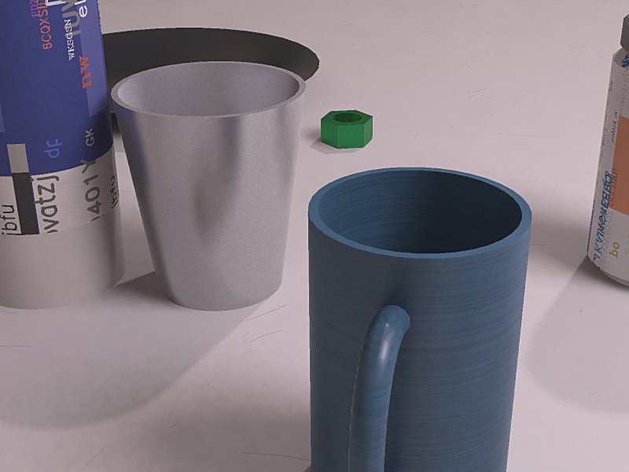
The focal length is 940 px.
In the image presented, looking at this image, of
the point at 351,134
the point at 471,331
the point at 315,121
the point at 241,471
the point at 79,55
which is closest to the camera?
the point at 471,331

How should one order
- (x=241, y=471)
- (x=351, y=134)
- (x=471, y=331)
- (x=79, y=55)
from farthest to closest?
(x=351, y=134), (x=79, y=55), (x=241, y=471), (x=471, y=331)

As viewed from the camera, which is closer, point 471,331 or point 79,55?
point 471,331

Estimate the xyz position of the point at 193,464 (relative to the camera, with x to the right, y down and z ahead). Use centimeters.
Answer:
(-4.5, 8.5, 35.1)

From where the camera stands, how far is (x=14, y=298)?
453 mm

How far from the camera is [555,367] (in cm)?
40.7

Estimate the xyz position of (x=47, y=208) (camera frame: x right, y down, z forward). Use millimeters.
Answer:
(-123, -13, 434)

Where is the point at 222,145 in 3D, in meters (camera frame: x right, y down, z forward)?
(-0.040, -0.039, 0.404)

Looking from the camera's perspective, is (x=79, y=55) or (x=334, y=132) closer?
(x=79, y=55)

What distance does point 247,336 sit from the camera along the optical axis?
1.416 feet

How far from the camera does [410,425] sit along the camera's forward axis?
0.945 ft

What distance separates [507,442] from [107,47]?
24.65 inches

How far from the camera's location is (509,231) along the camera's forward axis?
30.6cm

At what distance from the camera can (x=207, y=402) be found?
1.266ft

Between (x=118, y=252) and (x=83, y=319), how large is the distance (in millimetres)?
44

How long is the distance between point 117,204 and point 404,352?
0.776 ft

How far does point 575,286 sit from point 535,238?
0.183 ft

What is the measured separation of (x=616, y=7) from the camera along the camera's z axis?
41.10 inches

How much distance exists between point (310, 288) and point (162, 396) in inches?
4.70

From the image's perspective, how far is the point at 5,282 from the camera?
450 mm

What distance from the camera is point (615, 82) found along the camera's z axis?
44.3 centimetres

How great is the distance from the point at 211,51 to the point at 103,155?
41.7 cm
